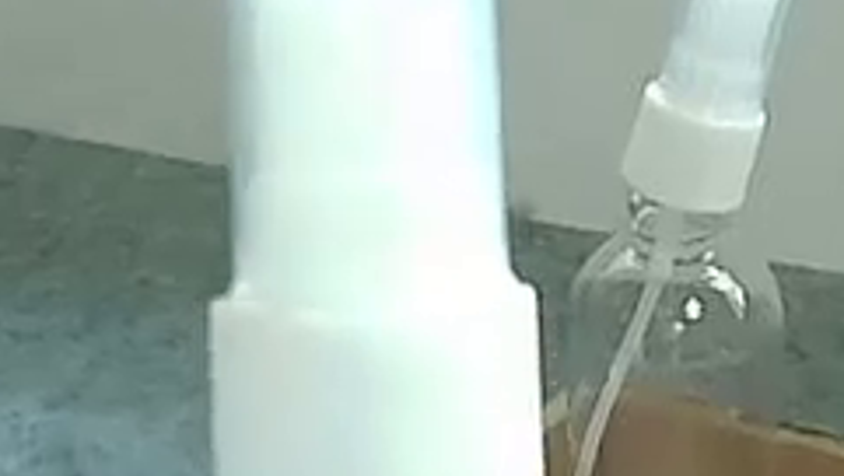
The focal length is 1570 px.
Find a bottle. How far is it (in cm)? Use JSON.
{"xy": [663, 327], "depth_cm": 29.6}
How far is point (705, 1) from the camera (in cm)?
26.6
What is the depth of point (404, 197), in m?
0.10
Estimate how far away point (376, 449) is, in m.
0.10
